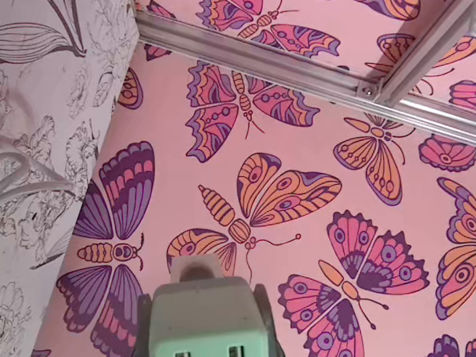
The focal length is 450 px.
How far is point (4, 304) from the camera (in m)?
0.499
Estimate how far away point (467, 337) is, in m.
0.666
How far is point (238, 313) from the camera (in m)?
0.159
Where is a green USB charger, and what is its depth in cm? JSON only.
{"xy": [208, 336], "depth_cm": 14.7}
